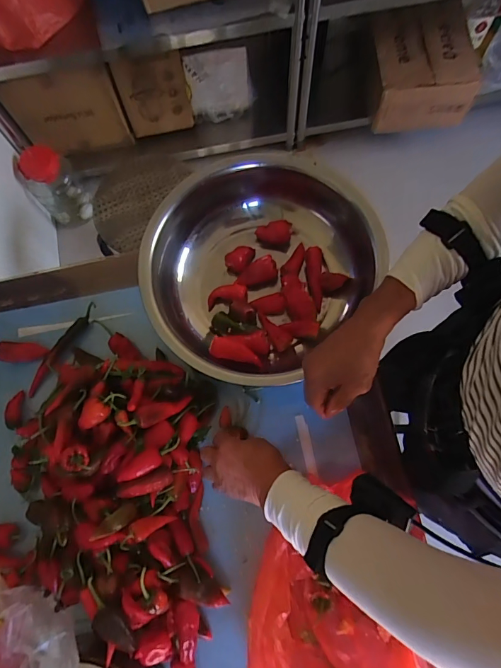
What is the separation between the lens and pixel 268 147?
159.2 cm

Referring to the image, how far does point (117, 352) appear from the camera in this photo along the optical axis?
24.69 inches

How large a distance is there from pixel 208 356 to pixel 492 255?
39.6 cm

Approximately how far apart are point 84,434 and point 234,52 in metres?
1.30

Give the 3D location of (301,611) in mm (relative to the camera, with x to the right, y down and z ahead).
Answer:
(70, 379, 515)

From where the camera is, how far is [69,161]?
1452 millimetres

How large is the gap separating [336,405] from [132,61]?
128.3 centimetres

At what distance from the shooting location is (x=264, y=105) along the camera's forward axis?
1546 millimetres

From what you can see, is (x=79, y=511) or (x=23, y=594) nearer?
(x=23, y=594)

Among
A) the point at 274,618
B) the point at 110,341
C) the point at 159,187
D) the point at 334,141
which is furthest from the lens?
the point at 334,141

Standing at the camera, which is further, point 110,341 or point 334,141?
point 334,141

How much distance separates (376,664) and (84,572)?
0.40 meters

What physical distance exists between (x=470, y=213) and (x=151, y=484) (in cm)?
49.4

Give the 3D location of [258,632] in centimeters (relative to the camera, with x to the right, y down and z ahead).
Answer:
(1.0, 36.8, 46.3)

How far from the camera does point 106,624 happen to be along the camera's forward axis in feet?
1.54

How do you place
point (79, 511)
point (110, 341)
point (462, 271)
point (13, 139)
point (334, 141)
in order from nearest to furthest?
point (462, 271) → point (79, 511) → point (110, 341) → point (13, 139) → point (334, 141)

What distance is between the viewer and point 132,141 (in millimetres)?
1503

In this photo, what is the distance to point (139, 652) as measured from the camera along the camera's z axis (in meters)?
0.46

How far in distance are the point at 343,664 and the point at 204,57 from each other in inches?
61.62

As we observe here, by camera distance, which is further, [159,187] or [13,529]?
[159,187]

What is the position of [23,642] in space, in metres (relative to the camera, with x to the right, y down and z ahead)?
(-0.246, 0.335, 0.412)

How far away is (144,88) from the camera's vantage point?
1.37 m

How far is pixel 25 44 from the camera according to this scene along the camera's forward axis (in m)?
1.15
